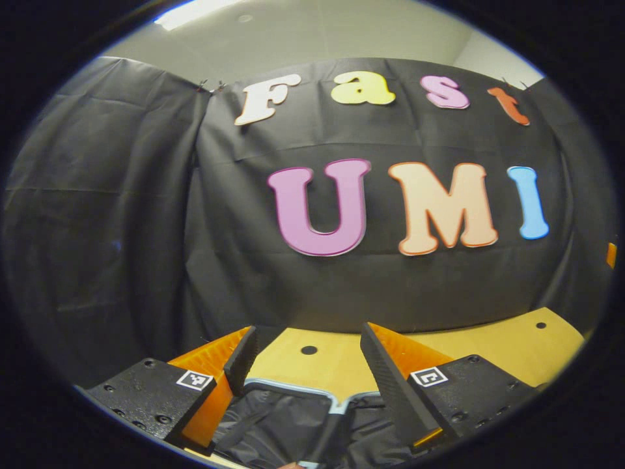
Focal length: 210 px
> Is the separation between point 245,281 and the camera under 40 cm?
No.
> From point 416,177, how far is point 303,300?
Around 56.1 cm, point to point.
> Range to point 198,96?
It's 66.8 cm away.
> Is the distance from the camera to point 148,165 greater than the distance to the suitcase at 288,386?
Yes.
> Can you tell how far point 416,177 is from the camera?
Close to 52.5 cm.
